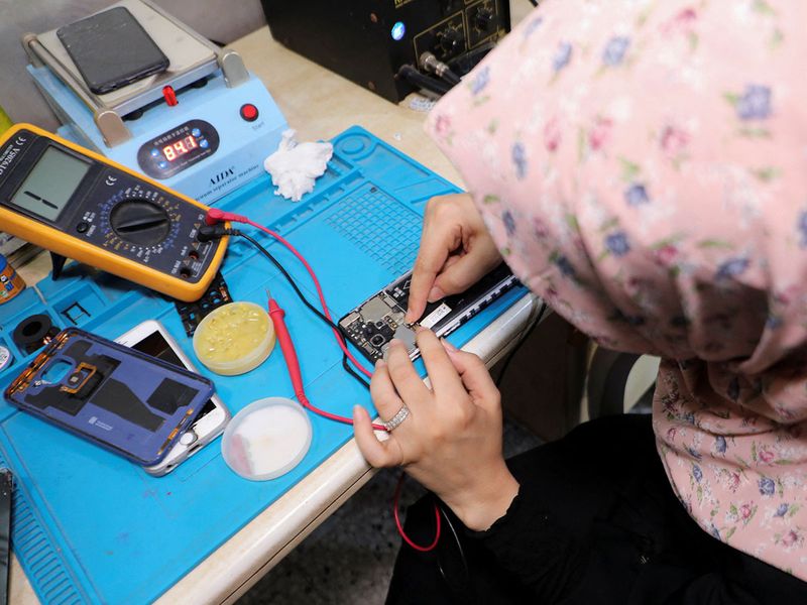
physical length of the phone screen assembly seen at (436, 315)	138 mm
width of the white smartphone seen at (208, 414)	74 mm
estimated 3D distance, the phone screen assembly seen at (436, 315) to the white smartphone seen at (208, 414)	185 mm
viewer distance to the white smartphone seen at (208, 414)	593 mm
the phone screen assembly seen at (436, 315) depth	627 mm
